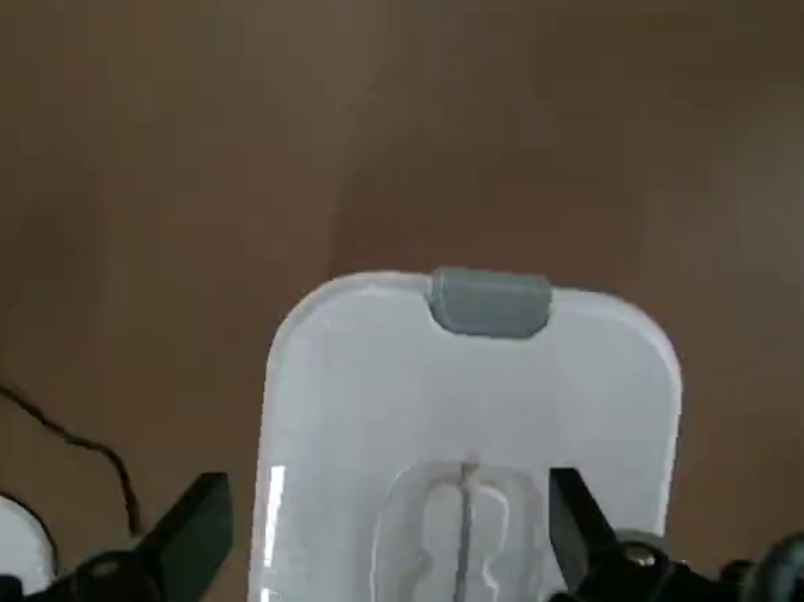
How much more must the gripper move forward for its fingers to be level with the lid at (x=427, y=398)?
141 mm
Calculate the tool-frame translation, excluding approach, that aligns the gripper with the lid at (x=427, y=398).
10 mm right, 26 mm down
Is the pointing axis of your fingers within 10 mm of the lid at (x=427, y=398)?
no
